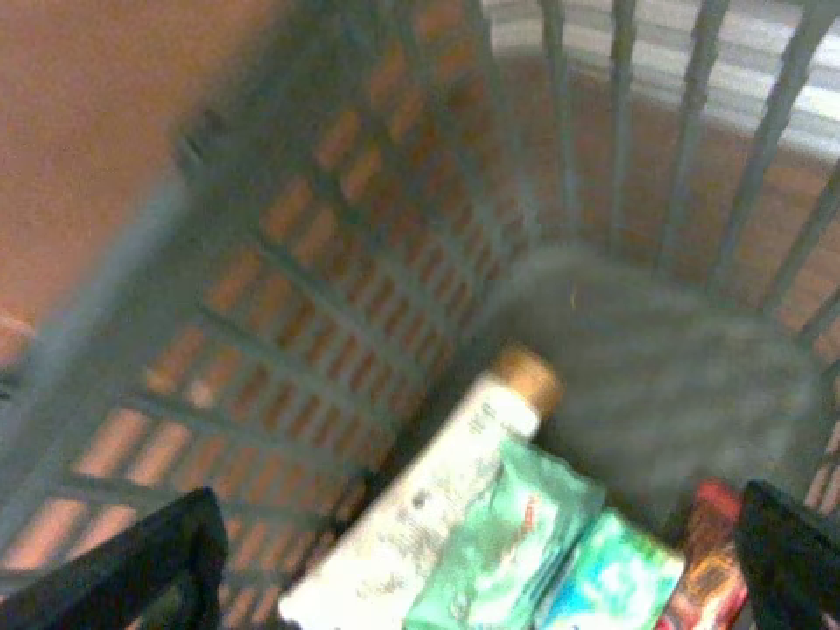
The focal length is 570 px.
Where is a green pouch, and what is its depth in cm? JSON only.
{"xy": [531, 515], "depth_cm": 31.0}
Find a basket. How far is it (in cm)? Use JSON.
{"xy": [690, 265], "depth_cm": 35.9}
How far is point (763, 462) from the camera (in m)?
0.347
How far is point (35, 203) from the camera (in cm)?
30.5
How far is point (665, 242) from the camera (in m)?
0.354
